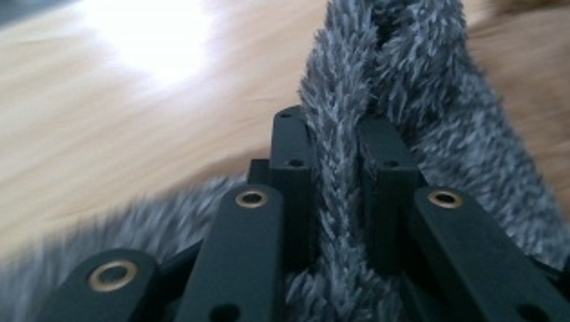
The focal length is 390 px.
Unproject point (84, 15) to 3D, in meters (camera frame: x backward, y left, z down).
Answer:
(-0.348, 0.177, -0.129)

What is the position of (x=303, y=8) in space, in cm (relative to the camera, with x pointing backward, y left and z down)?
(-34.2, -1.6, -13.5)

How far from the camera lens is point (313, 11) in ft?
1.113

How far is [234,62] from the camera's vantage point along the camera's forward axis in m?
0.306

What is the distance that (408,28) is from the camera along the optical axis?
0.123m

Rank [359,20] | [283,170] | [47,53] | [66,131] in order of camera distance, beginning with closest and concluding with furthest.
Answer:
[283,170]
[359,20]
[66,131]
[47,53]

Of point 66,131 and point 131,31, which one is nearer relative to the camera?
point 66,131

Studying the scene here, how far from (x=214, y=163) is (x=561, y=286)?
0.212 meters

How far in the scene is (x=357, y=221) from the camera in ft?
0.299

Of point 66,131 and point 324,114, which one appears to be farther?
point 66,131

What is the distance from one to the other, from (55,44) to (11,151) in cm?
10.9

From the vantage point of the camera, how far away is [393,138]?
0.316 ft

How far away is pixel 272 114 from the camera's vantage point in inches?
10.82

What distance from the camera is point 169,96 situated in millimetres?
288

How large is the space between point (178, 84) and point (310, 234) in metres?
0.235

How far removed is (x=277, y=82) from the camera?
0.957ft

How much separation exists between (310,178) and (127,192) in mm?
189

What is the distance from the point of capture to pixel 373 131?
0.100 metres

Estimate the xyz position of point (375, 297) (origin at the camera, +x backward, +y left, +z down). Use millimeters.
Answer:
(-86, -20, 30)

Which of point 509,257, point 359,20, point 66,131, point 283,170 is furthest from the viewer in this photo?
point 66,131

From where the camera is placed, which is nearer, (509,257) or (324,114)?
(509,257)

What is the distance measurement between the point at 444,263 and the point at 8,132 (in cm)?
30.5

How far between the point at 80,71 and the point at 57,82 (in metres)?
0.018
